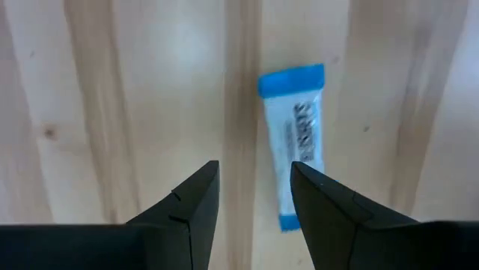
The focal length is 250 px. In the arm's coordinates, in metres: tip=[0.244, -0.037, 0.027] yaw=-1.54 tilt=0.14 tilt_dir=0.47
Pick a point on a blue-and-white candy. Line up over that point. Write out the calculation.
Blue-and-white candy: at (295, 142)
Where the gripper would land: (260, 153)
Offset right in the picture ~ 0.017 m
Offset up in the picture ~ 0.009 m
Picture right, in the arm's axes = (cos(yaw), sin(yaw)) = (cos(-1.54), sin(-1.54)) = (0.031, -1.000)
Picture up, in the arm's axes = (-sin(yaw), cos(yaw)) = (1.000, 0.031)
Move = offset right * picture right + offset up * picture up = 0.017 * (0.031, -1.000) + 0.009 * (1.000, 0.031) = (0.010, -0.017) m
Target = tip + move = (0.244, -0.037) + (0.010, -0.017) = (0.254, -0.054) m
Distance to move = sqrt(0.010**2 + (-0.017)**2) = 0.01972 m
Lined up before moving (within 0.02 m)? 0.01972 < 0.02, so yes
